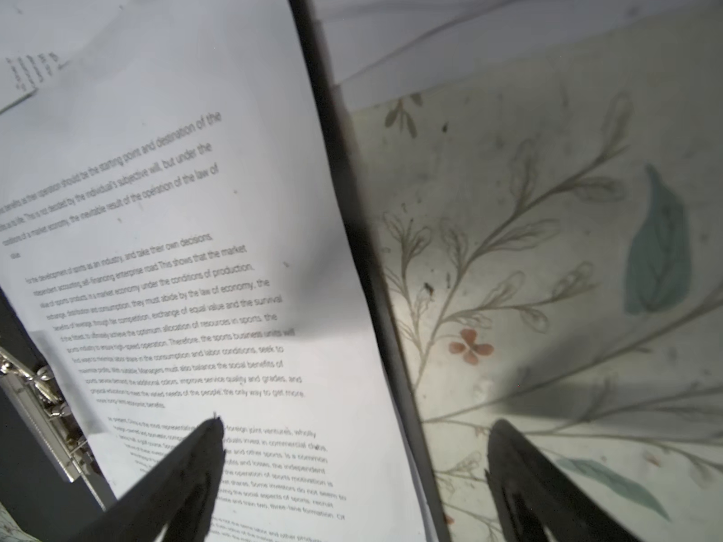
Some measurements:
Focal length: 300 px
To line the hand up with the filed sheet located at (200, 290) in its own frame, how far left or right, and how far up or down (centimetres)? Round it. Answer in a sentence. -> The alignment correction needed for the filed sheet located at (200, 290) in gripper coordinates is 6 centimetres to the left and 2 centimetres up.
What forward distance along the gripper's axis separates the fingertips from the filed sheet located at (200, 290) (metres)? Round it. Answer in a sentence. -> The forward distance from the fingertips along the gripper's pointing direction to the filed sheet located at (200, 290) is 0.05 metres.
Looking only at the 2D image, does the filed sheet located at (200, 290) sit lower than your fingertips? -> No.
